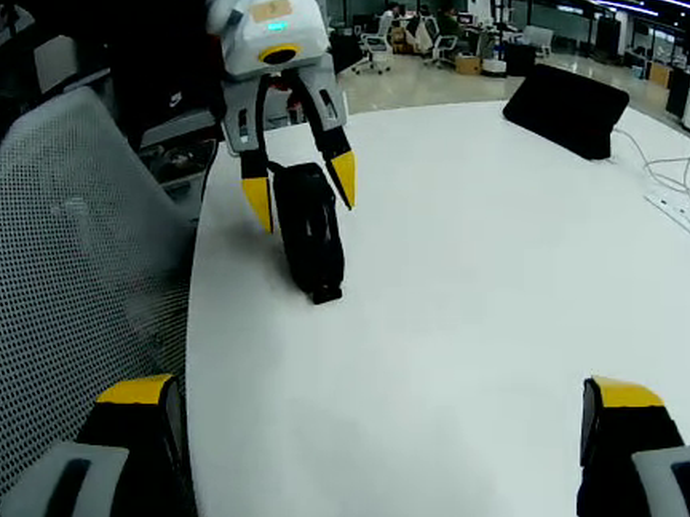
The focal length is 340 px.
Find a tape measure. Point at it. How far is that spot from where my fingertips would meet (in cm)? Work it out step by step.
Where the fingertips would meet: at (381, 379), depth ≈ 12.5 cm
Tape measure: at (309, 233), depth ≈ 24.7 cm
Forward = object depth - fingertip depth = 24.7 - 12.5 = 12.2 cm
Right of the fingertips ≈ -5.0 cm
Down from the fingertips ≈ -5.5 cm
Total distance = √(forward² + right² + down²) = √(12.2² + (-5.0)² + (-5.5)²) = 14.3 cm
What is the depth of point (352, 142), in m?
0.527
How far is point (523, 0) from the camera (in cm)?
459.3
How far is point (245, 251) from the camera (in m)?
0.317
